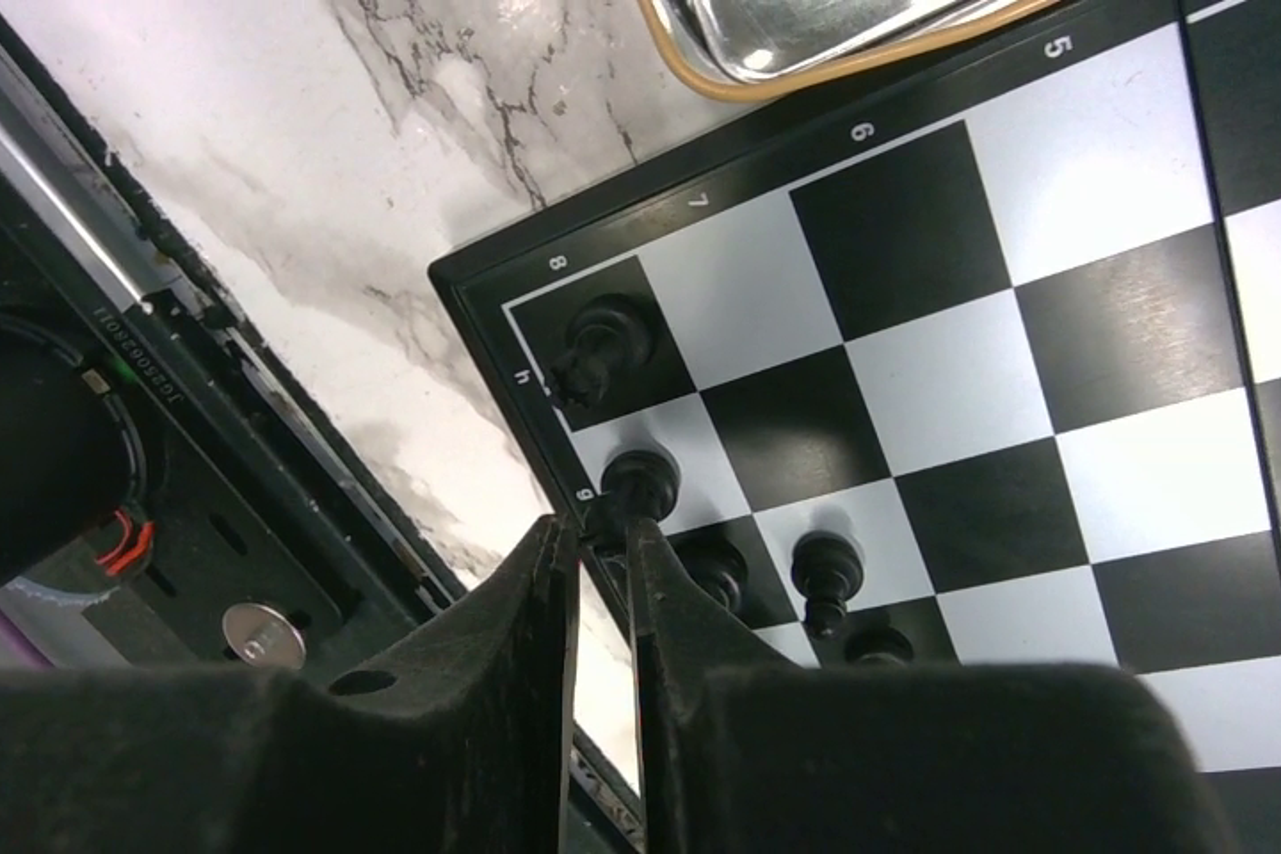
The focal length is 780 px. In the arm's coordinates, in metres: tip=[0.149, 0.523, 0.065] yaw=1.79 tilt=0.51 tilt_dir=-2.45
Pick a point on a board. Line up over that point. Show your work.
Board: at (1004, 289)
Going straight down, the gripper lands at: (633, 470)
Error right in the image ≈ 0.069 m
Error up in the image ≈ 0.044 m
Image right, in the arm's axes = (cos(yaw), sin(yaw)) = (cos(1.79), sin(1.79)) = (-0.217, 0.976)
Image up, in the arm's axes = (-sin(yaw), cos(yaw)) = (-0.976, -0.217)
Move = error right × image right + error up × image up = 0.069 × (-0.217, 0.976) + 0.044 × (-0.976, -0.217) = (-0.058, 0.058) m
Goal = tip + move = (0.149, 0.523) + (-0.058, 0.058) = (0.091, 0.581) m
Length of the move = √((-0.058)² + 0.058²) = 0.082 m
Lined up before the move (within 0.02 m)? 0.082 ≥ 0.02, so no
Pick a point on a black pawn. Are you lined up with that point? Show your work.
Black pawn: at (826, 561)
Going straight down, the gripper lands at: (633, 470)
Error right in the image ≈ 0.043 m
Error up in the image ≈ -0.018 m
Image right, in the arm's axes = (cos(yaw), sin(yaw)) = (cos(1.79), sin(1.79)) = (-0.217, 0.976)
Image up, in the arm's axes = (-sin(yaw), cos(yaw)) = (-0.976, -0.217)
Move = error right × image right + error up × image up = 0.043 × (-0.217, 0.976) + (-0.018) × (-0.976, -0.217) = (0.008, 0.046) m
Goal = tip + move = (0.149, 0.523) + (0.008, 0.046) = (0.157, 0.569) m
Length of the move = √(0.008² + 0.046²) = 0.047 m
Lined up (within 0.02 m)? 0.047 ≥ 0.02, so no
